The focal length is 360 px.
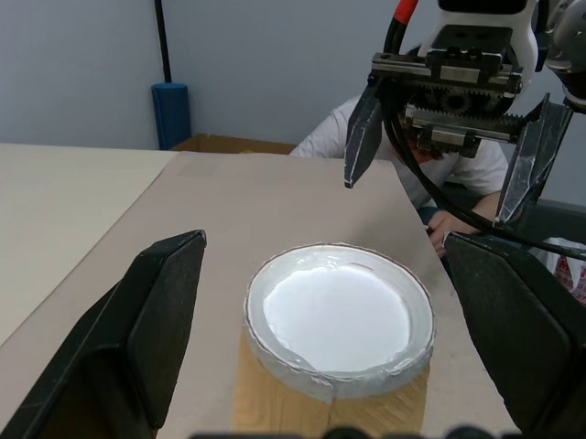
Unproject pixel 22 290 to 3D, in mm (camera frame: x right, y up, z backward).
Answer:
(-245, -62, -325)

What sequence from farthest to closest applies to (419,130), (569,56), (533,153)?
(569,56) > (419,130) > (533,153)

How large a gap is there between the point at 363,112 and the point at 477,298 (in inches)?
5.15

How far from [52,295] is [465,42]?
36.7cm

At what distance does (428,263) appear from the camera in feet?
1.244

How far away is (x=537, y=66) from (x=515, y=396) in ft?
0.649

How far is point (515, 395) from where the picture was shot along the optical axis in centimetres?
7.1

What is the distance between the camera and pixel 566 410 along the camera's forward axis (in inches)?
2.37

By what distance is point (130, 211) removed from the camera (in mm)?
463

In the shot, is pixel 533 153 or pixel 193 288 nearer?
pixel 193 288

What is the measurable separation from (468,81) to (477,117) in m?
0.026

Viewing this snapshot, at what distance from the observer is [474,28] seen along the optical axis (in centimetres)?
17.8

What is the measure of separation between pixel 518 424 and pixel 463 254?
0.038m

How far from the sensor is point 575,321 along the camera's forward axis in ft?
0.198

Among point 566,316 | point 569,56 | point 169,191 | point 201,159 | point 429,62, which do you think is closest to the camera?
point 566,316

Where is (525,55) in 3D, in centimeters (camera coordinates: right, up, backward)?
(11.9, 8.5, -18.0)

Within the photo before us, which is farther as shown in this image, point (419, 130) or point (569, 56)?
point (569, 56)

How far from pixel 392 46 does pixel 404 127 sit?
0.151 feet

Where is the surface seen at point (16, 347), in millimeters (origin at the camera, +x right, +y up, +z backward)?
(-208, -94, -270)

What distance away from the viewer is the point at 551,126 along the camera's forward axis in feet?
0.519

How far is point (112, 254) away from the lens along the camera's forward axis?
37.9cm

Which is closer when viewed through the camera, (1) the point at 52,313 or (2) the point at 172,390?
(2) the point at 172,390

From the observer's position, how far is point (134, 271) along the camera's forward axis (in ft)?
0.235
